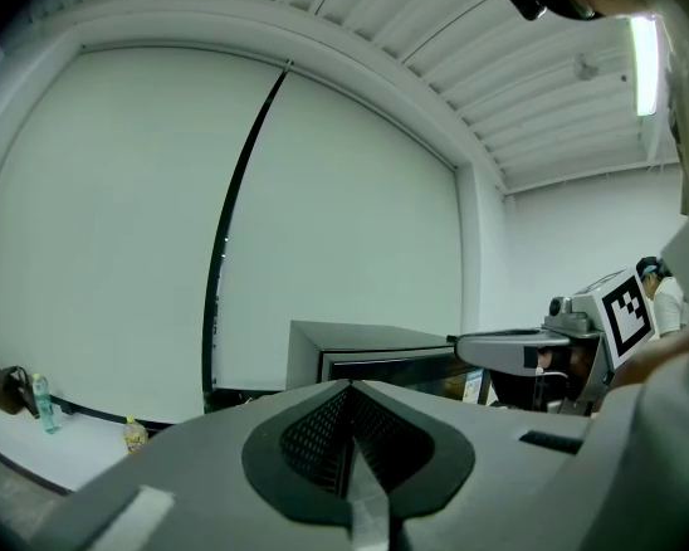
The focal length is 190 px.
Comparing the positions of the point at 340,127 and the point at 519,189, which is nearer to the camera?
the point at 340,127

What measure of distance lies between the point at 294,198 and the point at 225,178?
336mm

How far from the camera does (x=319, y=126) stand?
1.013 metres

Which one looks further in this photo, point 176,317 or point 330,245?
point 330,245

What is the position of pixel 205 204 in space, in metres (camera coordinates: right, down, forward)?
(-0.580, -0.304, 0.681)

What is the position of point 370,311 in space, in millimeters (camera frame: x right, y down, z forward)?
(145, 202, 1048)

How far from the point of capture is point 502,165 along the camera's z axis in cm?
177.0

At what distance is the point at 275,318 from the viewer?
82.3 cm

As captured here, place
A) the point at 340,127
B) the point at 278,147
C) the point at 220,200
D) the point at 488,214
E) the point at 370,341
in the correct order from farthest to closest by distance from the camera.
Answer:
the point at 488,214
the point at 340,127
the point at 278,147
the point at 220,200
the point at 370,341

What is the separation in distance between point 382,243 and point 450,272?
73.6 cm

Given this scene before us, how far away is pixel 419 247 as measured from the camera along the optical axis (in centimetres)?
128.4

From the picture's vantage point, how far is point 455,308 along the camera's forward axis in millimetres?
1443

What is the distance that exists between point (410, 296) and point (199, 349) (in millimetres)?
1181

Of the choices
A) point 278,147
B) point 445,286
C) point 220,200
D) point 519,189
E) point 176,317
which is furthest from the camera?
point 519,189

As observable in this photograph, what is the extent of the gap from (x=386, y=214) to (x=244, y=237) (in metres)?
0.833

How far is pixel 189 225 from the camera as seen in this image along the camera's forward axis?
2.114ft

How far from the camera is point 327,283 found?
0.949m

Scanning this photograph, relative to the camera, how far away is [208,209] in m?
0.686

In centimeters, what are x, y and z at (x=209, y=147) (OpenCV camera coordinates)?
(-61.9, -59.3, 68.7)

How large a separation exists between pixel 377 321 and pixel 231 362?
0.781 metres

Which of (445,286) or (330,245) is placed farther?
(445,286)

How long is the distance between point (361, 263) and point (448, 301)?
0.860 m

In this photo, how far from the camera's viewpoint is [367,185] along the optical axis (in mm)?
1126
